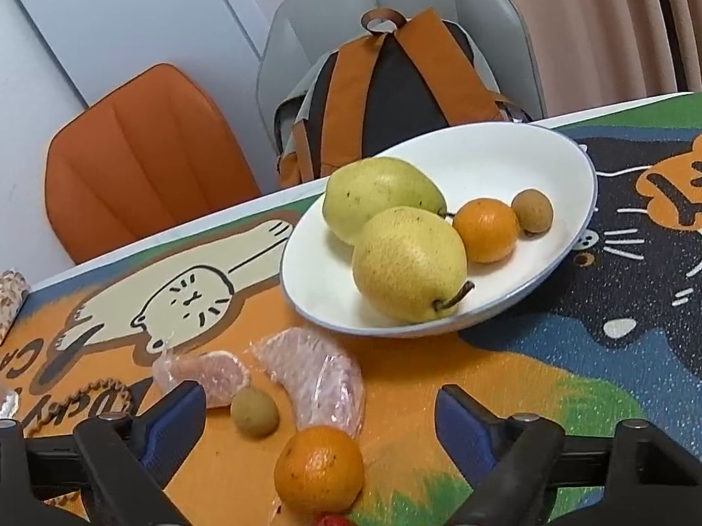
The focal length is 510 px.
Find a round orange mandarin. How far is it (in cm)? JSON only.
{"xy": [317, 466], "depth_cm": 20.6}
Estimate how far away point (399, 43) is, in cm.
68.1
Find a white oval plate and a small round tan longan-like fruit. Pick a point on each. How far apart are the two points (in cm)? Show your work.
White oval plate: pixel (541, 159), depth ~ 30.8 cm
Small round tan longan-like fruit: pixel (255, 412), depth ~ 27.2 cm
Gap across the image ~ 23.7 cm
Depth gap = 30.8 - 27.2 = 3.6 cm
Distance = sqrt(gap across the image**2 + depth gap**2) = sqrt(23.7**2 + 3.6**2) = 24.0 cm
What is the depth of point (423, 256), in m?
0.241
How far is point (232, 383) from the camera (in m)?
0.288
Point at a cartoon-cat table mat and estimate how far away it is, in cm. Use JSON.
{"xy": [644, 364], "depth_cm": 19.8}
